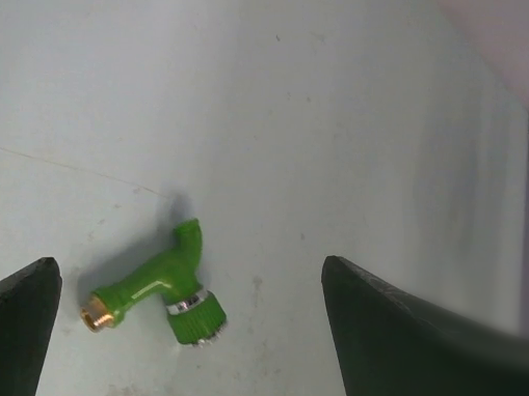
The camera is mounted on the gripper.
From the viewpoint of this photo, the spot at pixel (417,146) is 60 cm away.
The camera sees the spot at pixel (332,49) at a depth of 49 cm.
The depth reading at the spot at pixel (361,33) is 53 cm.
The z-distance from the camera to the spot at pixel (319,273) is 44 cm.
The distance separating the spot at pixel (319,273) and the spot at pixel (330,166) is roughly 11 cm.
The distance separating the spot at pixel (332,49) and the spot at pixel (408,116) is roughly 16 cm.
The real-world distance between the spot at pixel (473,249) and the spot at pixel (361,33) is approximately 37 cm.
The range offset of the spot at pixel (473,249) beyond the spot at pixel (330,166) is 23 cm.
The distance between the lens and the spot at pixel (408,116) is 59 cm.
